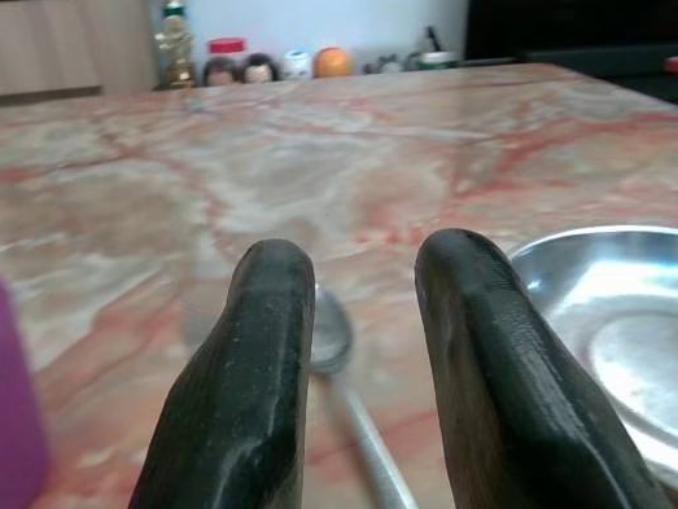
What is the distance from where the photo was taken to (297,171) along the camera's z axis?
1.653 feet

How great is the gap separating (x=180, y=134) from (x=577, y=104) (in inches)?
19.93

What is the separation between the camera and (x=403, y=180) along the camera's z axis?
18.62 inches

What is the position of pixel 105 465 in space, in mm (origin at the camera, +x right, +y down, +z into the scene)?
(-99, 90, 222)

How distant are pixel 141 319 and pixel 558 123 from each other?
0.509m

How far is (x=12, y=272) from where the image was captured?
365mm

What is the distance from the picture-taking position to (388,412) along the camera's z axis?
24.2 cm

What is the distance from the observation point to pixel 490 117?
2.084ft

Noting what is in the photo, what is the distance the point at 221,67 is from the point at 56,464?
1.251 meters

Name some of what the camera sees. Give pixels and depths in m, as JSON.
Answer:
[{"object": "spoon", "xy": [333, 342], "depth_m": 0.272}]

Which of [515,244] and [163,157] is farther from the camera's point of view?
[163,157]

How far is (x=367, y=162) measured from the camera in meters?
0.520

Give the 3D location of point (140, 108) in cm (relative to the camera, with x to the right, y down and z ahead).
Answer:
(-29.3, -21.6, 76.1)

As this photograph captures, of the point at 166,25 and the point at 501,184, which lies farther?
the point at 166,25

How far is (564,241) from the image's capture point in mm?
302

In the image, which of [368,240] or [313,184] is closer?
[368,240]

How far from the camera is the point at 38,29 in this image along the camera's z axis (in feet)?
2.808

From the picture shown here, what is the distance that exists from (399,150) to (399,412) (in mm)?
352
